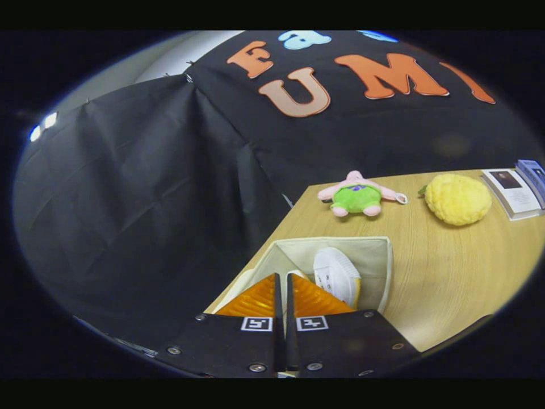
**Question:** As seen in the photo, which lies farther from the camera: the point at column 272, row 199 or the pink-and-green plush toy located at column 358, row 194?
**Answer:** That would be the point at column 272, row 199.

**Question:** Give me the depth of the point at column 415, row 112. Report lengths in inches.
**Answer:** Its depth is about 15.3 inches.

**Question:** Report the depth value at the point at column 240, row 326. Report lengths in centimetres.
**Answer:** Maybe 6.8 centimetres.

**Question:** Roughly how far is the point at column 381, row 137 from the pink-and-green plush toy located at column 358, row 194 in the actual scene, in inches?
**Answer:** Looks like 12.7 inches.

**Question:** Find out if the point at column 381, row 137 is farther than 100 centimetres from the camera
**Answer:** no

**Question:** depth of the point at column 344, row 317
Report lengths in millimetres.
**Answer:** Maybe 70 millimetres.

